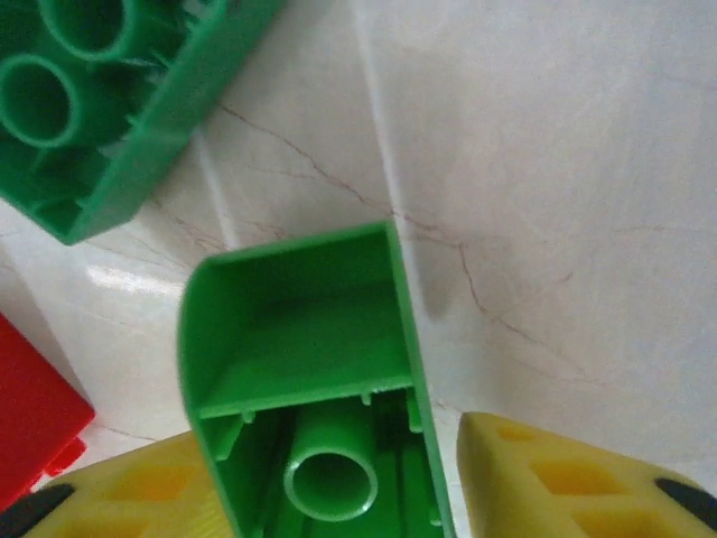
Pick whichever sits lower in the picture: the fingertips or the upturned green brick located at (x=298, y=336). The fingertips
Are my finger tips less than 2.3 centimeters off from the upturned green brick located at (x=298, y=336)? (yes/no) No
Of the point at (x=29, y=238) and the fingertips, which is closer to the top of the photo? The point at (x=29, y=238)
